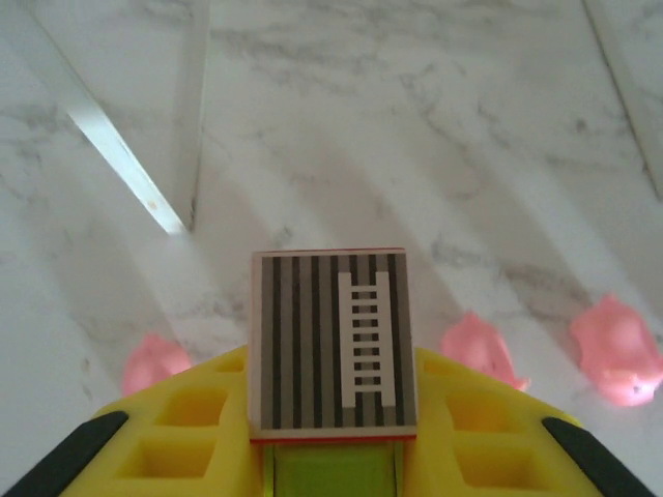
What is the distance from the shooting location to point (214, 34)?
0.924 ft

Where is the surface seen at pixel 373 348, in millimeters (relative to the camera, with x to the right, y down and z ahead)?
(7, 15, 61)

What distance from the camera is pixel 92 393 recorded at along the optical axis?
193mm

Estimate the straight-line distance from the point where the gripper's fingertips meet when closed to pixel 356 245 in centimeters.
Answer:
13.2

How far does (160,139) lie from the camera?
24.9 cm

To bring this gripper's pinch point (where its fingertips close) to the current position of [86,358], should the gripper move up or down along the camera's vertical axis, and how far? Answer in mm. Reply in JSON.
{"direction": "down", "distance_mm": 26}

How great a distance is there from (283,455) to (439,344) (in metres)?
0.151

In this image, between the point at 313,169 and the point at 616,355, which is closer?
the point at 616,355

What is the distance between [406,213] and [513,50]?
5.96 inches

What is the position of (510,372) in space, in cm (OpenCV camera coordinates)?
(7.8, 5.5, 17.5)

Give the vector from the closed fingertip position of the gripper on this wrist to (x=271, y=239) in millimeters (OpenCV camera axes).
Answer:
(-33, -34, 129)

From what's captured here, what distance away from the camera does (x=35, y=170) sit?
24.0 cm

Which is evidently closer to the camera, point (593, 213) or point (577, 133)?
point (593, 213)

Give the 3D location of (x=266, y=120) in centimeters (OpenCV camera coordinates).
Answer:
(-4.0, -7.9, 25.4)

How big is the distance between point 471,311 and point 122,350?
178mm

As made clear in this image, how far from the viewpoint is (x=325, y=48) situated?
0.909ft

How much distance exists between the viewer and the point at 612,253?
22.2 cm

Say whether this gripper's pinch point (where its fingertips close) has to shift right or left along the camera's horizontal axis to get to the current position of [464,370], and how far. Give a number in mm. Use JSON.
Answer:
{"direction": "right", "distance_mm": 26}

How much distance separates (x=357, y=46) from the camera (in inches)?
10.95

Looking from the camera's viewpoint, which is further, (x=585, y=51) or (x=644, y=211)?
(x=585, y=51)

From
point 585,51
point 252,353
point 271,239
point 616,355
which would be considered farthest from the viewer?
point 585,51

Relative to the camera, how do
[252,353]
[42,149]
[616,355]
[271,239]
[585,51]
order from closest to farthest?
[252,353], [616,355], [271,239], [42,149], [585,51]

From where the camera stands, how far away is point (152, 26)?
0.284 meters

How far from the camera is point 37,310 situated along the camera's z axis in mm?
208

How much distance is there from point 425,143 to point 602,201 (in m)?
0.108

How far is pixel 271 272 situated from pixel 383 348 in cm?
2.1

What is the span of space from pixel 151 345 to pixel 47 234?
10.5 centimetres
